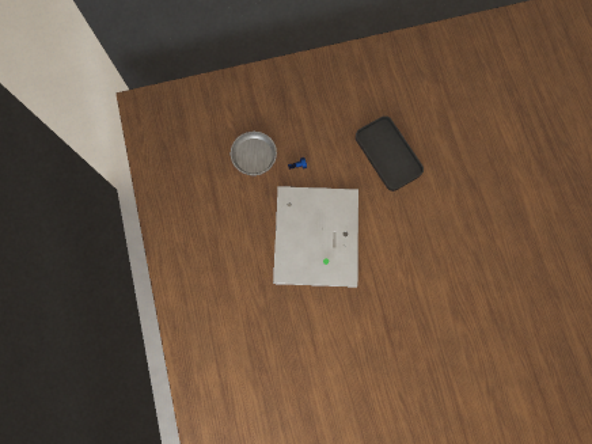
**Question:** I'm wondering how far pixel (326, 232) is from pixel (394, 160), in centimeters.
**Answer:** 20.5

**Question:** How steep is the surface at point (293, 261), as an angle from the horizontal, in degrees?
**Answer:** 0

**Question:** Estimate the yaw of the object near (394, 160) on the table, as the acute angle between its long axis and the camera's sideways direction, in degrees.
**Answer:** 60

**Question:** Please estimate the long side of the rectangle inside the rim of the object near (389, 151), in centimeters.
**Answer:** 13.9

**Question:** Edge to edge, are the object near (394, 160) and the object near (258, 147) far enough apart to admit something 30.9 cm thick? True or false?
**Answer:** False

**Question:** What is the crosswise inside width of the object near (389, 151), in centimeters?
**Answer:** 7.7

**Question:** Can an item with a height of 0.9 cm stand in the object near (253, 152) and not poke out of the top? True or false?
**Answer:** True

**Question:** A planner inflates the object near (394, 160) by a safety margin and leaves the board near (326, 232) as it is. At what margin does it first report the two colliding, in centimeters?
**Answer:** 5.3

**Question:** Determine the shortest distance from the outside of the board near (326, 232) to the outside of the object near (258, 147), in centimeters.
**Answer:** 3.7

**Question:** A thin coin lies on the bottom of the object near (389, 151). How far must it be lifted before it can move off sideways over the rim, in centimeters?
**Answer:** 1.2

